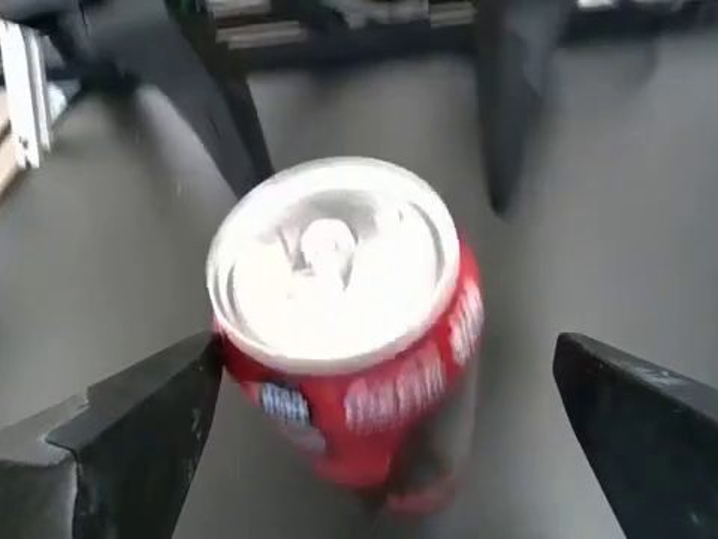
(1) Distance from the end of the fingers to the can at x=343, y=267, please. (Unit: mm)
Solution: About 25mm.
